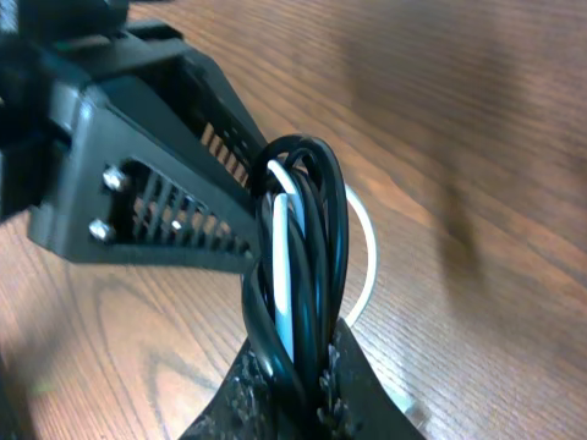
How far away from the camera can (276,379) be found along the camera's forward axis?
0.237 ft

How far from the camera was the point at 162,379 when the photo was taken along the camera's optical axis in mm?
334

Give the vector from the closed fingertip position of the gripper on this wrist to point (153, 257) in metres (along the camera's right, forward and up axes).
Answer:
(-0.047, 0.040, 0.022)

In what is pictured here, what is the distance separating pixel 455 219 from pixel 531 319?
0.232 feet

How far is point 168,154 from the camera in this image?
11.3 cm

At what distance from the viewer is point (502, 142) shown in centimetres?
25.1

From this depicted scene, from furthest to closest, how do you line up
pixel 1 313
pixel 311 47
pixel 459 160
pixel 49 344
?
pixel 1 313 > pixel 49 344 > pixel 311 47 > pixel 459 160

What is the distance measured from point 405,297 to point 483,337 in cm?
5.0

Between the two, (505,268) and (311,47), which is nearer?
(505,268)

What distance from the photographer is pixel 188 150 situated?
0.118 m

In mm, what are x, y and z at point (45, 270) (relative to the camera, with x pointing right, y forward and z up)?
(-291, 459, -59)

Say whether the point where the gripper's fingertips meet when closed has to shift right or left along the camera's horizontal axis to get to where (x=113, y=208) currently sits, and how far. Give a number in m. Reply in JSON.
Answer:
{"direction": "left", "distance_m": 0.056}

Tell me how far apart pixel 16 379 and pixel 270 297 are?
48.7cm

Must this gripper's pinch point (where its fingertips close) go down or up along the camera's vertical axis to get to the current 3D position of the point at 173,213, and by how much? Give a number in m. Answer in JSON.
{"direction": "up", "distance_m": 0.037}

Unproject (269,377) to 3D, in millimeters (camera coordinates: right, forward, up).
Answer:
(-4, 73, -29)

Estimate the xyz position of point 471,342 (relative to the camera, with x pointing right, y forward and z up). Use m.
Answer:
(0.103, 0.231, -0.071)

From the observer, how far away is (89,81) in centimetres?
10.5

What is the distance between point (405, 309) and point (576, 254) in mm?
99

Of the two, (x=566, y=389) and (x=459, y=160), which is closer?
(x=566, y=389)

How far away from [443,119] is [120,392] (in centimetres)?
35.3

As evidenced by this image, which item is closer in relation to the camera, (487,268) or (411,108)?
(487,268)

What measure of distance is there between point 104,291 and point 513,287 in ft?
1.189

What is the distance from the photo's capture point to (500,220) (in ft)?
0.786

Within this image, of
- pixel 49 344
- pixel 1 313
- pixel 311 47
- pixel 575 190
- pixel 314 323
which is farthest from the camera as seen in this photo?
pixel 1 313

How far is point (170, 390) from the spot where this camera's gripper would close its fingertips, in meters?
0.275

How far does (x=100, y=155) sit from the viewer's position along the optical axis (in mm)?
112

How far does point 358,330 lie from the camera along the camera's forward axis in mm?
264
